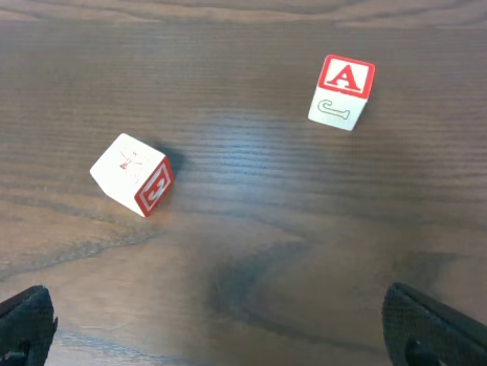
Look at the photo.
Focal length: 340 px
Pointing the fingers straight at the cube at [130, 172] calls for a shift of 0.044 meters left and 0.004 meters up.
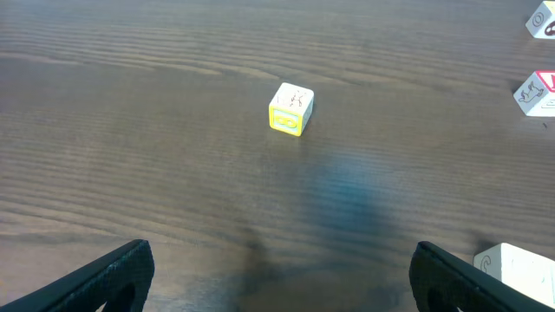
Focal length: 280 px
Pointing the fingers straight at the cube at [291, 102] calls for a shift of 0.011 meters right and 0.009 meters up.
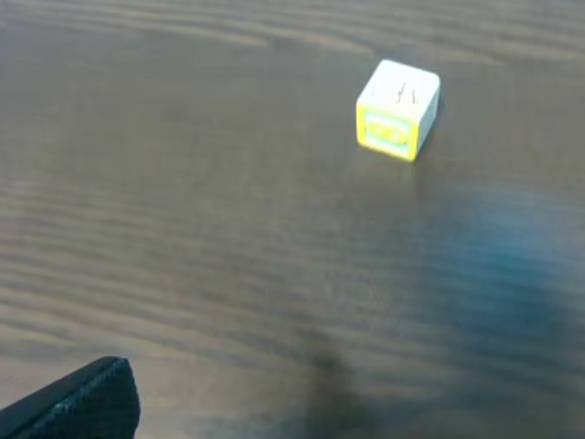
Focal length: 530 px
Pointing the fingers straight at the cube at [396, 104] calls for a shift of 0.010 meters right and 0.008 meters up.
